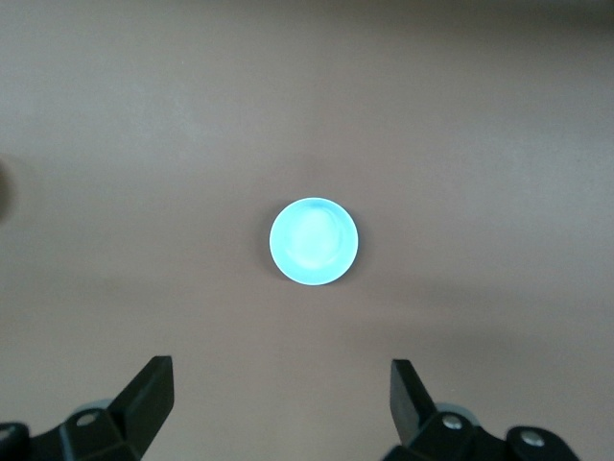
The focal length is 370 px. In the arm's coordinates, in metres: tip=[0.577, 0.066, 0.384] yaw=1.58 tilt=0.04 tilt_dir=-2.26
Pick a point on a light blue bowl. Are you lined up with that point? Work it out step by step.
Light blue bowl: at (314, 234)
Spot straight below the gripper: (307, 249)
Error right in the image ≈ 0.009 m
Error up in the image ≈ 0.022 m
Image right, in the arm's axes = (cos(yaw), sin(yaw)) = (cos(1.58), sin(1.58)) = (-0.009, 1.000)
Image up, in the arm's axes = (-sin(yaw), cos(yaw)) = (-1.000, -0.009)
Move = error right * image right + error up * image up = 0.009 * (-0.009, 1.000) + 0.022 * (-1.000, -0.009) = (-0.022, 0.009) m
Target = tip + move = (0.577, 0.066) + (-0.022, 0.009) = (0.555, 0.075) m
Distance to move = sqrt((-0.022)^2 + 0.009^2) = 0.024 m
Lined up (within 0.02 m)? 0.024 >= 0.02, so no
